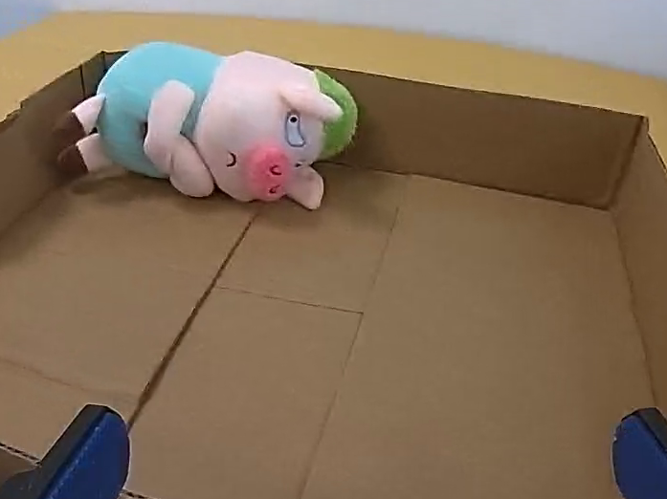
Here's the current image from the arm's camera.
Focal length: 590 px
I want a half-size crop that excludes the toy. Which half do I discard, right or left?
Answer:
left
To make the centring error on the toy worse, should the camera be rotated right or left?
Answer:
right
